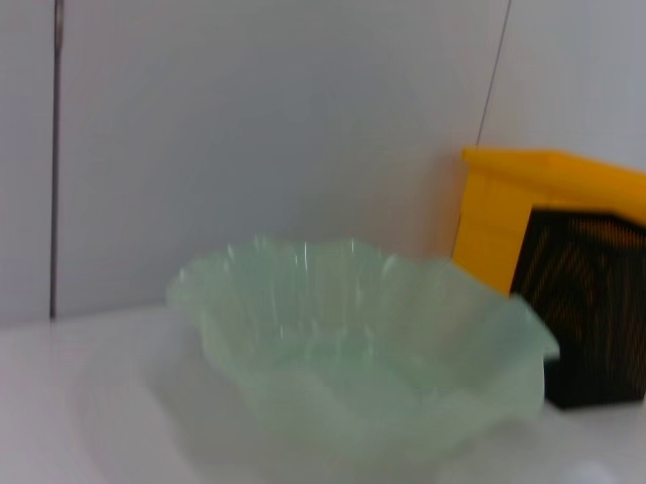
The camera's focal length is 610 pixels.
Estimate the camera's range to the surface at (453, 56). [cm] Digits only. 54.8
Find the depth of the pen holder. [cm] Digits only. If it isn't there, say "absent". 36.4
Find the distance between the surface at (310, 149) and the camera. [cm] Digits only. 48.4
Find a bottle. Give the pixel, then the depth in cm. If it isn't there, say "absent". absent
